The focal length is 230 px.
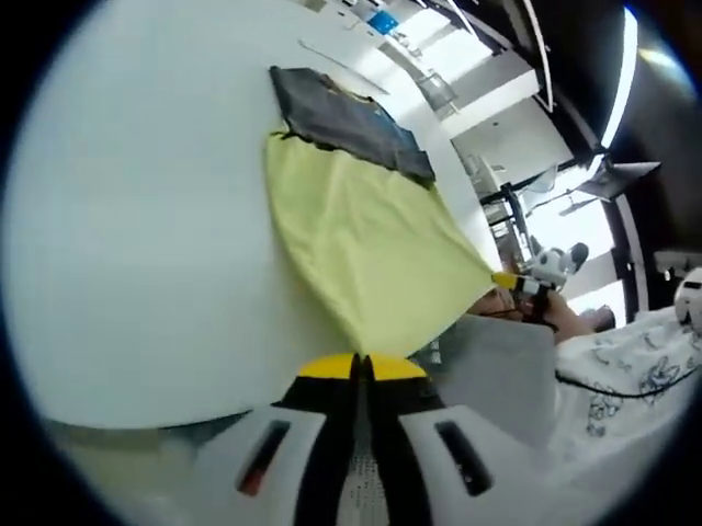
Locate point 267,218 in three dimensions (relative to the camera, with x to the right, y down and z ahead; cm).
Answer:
(-7.6, -3.1, 17.6)

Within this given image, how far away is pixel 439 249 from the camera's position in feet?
1.045

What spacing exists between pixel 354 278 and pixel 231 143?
0.557ft

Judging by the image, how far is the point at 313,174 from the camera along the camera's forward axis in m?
0.224

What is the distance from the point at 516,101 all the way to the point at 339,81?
5.048 m

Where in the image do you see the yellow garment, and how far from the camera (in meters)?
(366, 236), 0.236 meters

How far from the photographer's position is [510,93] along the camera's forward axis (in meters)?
2.883

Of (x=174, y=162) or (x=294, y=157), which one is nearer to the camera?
(x=174, y=162)

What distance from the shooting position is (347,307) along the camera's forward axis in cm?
18.7

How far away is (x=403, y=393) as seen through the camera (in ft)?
0.251

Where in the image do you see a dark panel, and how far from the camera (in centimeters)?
(346, 116), 30.3 centimeters

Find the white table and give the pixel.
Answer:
(143, 241)

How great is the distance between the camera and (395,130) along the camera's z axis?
411mm

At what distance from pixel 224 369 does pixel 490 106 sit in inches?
201.13

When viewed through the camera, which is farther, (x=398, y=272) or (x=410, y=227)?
(x=410, y=227)

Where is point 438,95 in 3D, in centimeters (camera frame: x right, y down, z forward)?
(99.7, -205.2, 230.5)

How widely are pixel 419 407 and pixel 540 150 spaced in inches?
218.10

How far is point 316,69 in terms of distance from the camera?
31.9 cm

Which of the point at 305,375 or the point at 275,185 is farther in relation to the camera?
the point at 275,185

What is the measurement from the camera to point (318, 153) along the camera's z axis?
0.786ft
